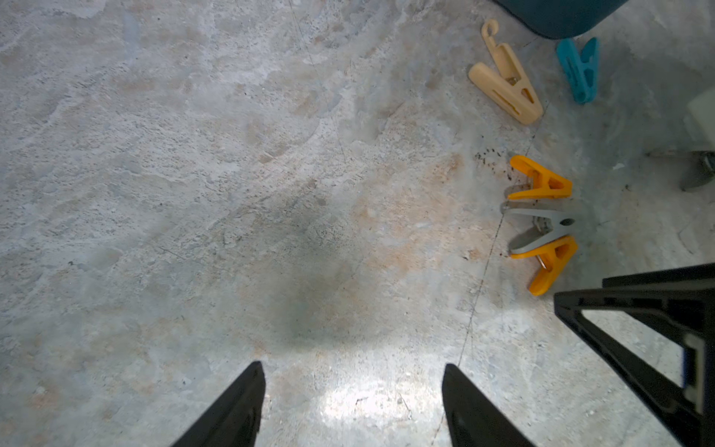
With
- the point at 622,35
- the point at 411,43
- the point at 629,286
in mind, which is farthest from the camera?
the point at 622,35

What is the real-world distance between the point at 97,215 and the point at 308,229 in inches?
4.92

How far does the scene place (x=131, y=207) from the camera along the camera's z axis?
0.15 m

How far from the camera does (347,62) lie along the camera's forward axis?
0.18 metres

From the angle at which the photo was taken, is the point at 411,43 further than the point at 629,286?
Yes

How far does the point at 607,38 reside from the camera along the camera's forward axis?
20.9cm

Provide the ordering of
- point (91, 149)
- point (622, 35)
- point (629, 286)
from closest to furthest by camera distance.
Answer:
1. point (629, 286)
2. point (91, 149)
3. point (622, 35)

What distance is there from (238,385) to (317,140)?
0.449 feet

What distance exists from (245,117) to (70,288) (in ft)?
0.45

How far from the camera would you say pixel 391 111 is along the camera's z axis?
17.9 centimetres

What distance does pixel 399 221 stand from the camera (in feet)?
0.56

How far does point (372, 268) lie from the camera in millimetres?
164

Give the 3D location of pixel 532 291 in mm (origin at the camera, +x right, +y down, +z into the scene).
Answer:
(123, 41, 172)

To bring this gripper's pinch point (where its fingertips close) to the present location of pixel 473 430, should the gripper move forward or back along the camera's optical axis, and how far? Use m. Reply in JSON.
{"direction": "back", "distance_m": 0.024}

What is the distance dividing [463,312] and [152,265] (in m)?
0.20

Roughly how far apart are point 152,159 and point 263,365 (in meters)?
0.14

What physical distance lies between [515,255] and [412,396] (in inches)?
4.30

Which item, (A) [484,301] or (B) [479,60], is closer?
(A) [484,301]

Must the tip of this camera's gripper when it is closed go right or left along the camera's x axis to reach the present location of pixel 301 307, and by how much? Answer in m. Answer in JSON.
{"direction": "left", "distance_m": 0.032}

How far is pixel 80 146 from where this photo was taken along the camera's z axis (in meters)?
0.15

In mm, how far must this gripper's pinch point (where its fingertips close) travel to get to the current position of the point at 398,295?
76

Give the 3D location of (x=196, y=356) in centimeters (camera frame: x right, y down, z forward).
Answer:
(-9.1, 7.1, 14.7)

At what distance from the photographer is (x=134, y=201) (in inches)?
6.01

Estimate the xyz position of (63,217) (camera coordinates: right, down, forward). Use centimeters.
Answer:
(-17.1, -0.6, 14.7)

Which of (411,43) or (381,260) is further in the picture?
(411,43)

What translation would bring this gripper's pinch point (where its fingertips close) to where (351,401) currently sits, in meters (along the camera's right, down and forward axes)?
(-0.001, 0.050, 0.058)

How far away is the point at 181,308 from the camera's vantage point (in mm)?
149
